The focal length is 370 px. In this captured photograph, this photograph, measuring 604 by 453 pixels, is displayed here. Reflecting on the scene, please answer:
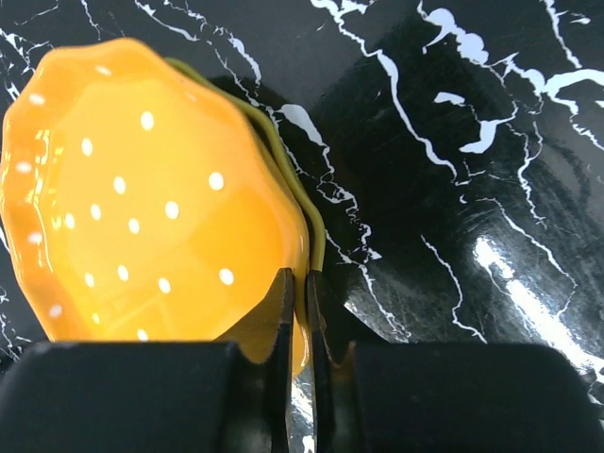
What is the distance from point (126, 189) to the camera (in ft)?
0.61

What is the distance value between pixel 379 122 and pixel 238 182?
0.07m

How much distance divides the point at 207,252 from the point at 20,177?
122mm

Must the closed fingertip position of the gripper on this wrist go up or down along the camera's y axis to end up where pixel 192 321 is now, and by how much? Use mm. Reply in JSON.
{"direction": "down", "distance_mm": 27}

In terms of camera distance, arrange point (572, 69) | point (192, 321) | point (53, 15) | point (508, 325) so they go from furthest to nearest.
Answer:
point (53, 15)
point (192, 321)
point (508, 325)
point (572, 69)

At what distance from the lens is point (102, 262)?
206 mm

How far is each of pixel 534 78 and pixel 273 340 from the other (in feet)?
0.44

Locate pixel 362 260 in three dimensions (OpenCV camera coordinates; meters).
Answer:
(0.027, 0.014, 0.175)

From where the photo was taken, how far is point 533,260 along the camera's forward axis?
149 mm

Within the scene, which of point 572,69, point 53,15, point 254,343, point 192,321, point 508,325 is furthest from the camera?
point 53,15

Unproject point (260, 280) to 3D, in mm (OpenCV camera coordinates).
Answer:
(-20, 22, 165)

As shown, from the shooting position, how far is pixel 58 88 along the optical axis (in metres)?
0.18

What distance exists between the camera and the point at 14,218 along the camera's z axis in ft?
0.68

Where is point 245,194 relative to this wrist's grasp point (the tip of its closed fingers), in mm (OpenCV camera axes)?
(-24, -35, 8)

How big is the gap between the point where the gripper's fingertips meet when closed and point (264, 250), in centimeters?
2.2

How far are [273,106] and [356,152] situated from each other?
46 millimetres

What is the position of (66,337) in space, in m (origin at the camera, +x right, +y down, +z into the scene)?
(-0.144, 0.064, 0.220)

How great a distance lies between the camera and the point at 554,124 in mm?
137

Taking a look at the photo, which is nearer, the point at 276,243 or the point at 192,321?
the point at 276,243

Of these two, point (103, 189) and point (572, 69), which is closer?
point (572, 69)

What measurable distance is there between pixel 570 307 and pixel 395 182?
8.6 centimetres

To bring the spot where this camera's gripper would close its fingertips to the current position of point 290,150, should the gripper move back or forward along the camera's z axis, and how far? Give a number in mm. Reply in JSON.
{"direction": "forward", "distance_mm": 27}

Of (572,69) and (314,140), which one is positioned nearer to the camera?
(572,69)

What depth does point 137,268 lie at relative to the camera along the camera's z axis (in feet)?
0.64

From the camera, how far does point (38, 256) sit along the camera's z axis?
21.7 centimetres

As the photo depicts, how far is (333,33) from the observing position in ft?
0.52

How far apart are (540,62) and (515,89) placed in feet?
0.04
